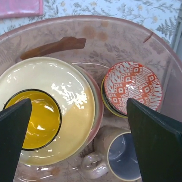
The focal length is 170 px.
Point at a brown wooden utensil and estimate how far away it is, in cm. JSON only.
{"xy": [54, 46], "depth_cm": 34.8}
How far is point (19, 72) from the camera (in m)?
0.340
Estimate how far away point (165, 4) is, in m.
0.531
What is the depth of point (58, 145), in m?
0.321
